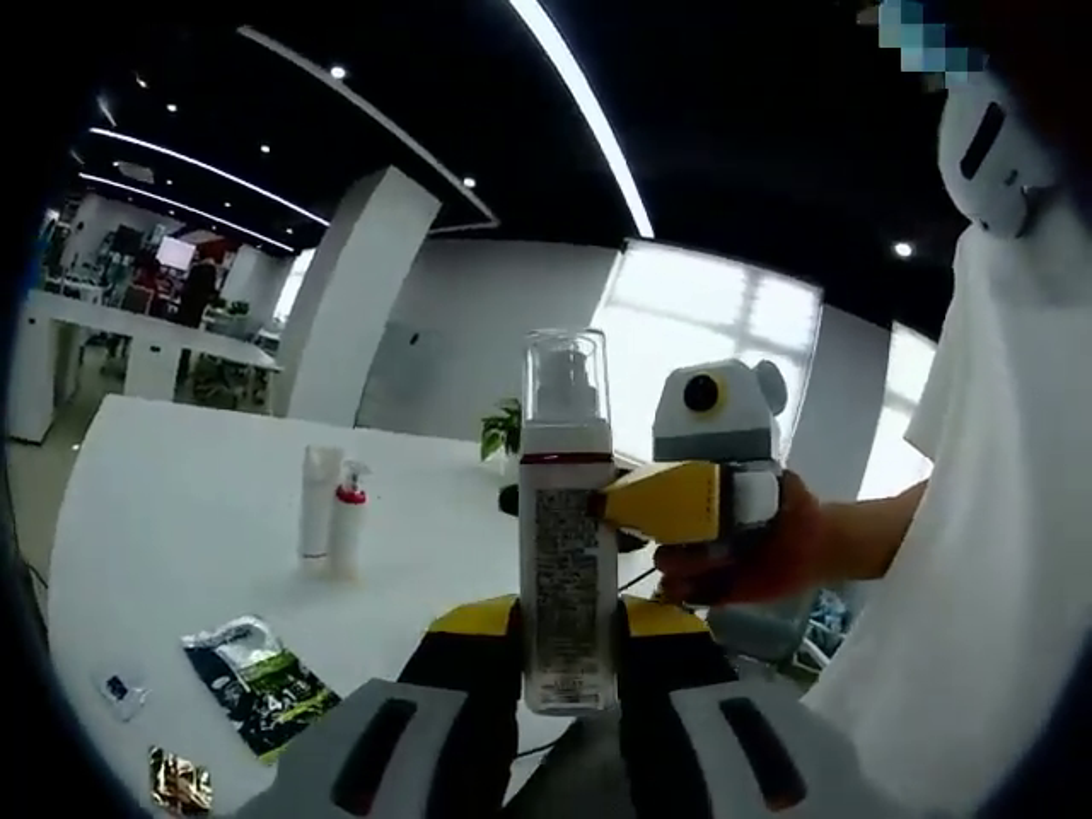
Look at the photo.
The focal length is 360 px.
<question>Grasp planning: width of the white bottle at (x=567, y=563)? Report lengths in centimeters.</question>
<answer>Around 2.4 centimeters, I'd say.</answer>
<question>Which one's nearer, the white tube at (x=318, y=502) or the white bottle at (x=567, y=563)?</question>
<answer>The white bottle is in front.</answer>
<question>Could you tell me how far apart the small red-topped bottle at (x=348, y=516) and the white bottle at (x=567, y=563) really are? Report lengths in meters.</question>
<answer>That's roughly 0.426 meters.</answer>
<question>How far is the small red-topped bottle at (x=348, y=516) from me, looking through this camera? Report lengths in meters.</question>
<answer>About 0.406 meters.</answer>
